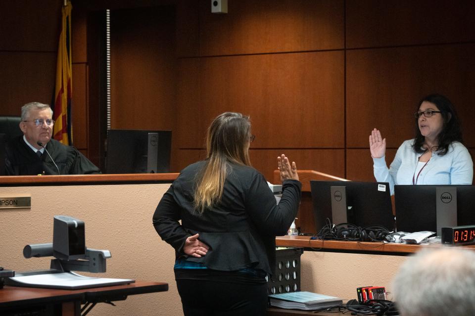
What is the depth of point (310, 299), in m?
5.156
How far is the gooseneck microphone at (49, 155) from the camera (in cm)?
801.0
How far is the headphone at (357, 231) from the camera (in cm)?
568.5
